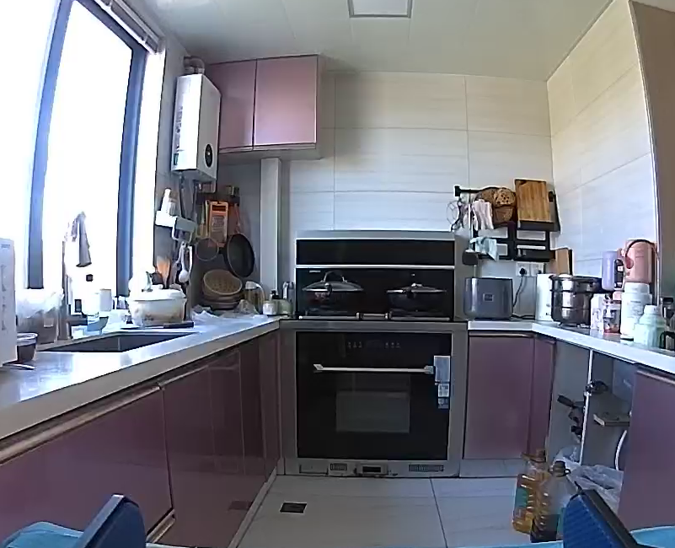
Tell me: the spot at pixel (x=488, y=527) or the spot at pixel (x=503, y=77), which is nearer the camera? spot at pixel (x=488, y=527)
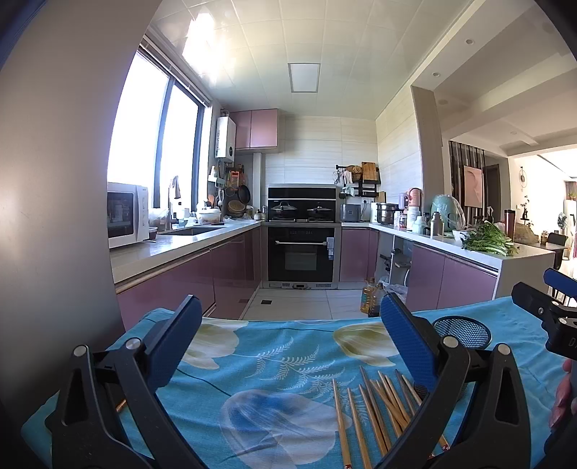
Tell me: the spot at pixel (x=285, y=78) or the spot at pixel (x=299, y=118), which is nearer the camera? spot at pixel (x=285, y=78)
